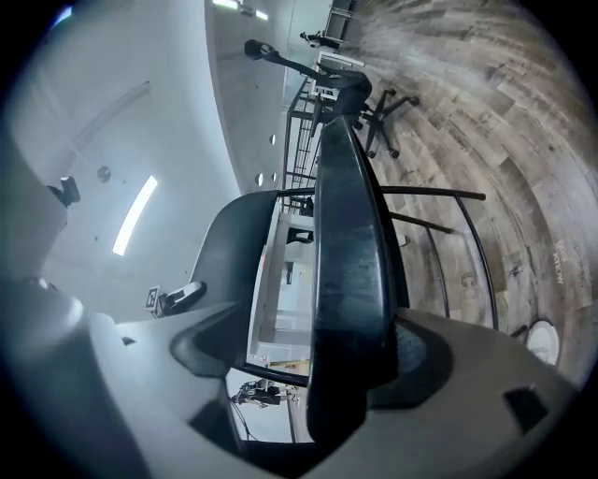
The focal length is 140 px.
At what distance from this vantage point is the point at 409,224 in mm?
719

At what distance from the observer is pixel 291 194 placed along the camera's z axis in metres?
0.35

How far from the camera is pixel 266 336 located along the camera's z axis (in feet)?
1.44

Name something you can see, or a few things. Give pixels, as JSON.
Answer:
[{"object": "backrest", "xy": [234, 243]}]

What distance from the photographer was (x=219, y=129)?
6.882 ft

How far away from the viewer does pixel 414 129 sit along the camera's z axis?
64.1 centimetres
